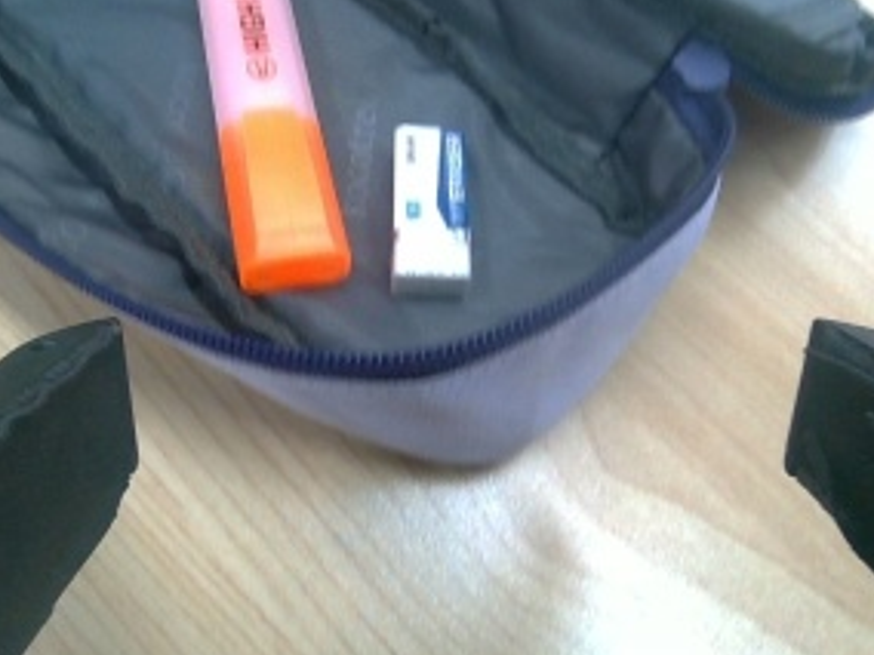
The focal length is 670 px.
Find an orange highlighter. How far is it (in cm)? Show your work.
Pixel: (275, 133)
Endpoints: (216, 116), (311, 103)
Size in the image = sqrt((311 - 216)**2 + (116 - 103)**2) = 96 px
Real size ~ 2.3 cm
Depth = focal length * real size / size in the image = 670 * 2.3 / 96 = 16.1 cm
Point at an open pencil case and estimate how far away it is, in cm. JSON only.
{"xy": [487, 379], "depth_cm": 12.0}
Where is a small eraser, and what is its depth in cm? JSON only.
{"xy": [426, 210], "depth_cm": 15.6}
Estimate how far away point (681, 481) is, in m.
0.150
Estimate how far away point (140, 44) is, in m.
0.183
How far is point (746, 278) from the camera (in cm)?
17.7
